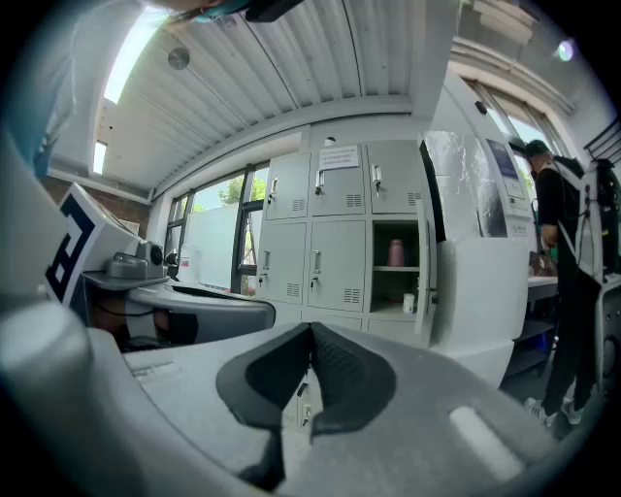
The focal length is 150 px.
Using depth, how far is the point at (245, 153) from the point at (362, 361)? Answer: 244.2 centimeters
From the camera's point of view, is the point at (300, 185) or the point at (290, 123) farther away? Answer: the point at (290, 123)
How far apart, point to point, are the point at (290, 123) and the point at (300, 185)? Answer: 130.1 centimeters
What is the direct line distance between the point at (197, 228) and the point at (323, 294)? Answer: 277.4 centimeters
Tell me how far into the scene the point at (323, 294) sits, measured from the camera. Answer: 67.5 centimeters
